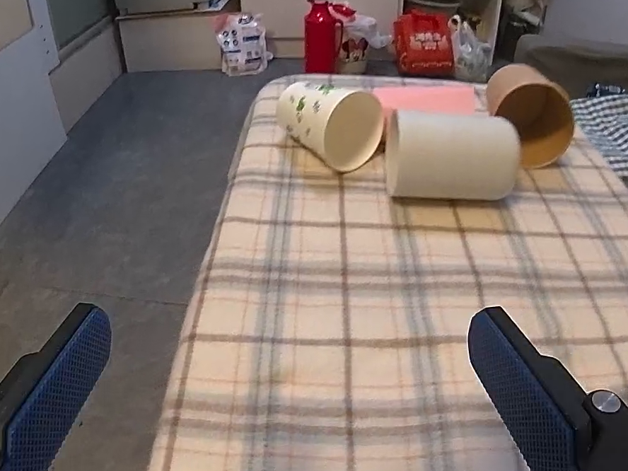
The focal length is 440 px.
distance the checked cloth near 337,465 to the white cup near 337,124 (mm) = 253
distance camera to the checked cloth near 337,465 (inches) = 7.3
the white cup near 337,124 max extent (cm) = 9.7
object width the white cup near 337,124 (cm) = 6.2
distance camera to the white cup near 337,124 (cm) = 35.1
